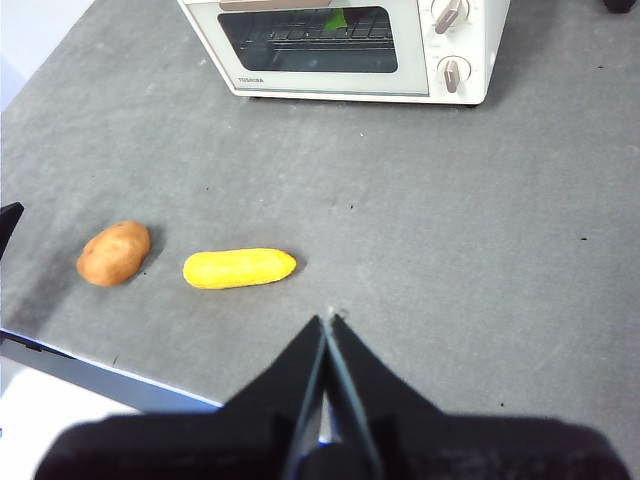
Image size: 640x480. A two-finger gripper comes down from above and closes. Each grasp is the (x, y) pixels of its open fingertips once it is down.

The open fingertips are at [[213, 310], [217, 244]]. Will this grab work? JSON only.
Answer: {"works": true}

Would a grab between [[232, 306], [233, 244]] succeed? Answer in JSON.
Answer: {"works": true}

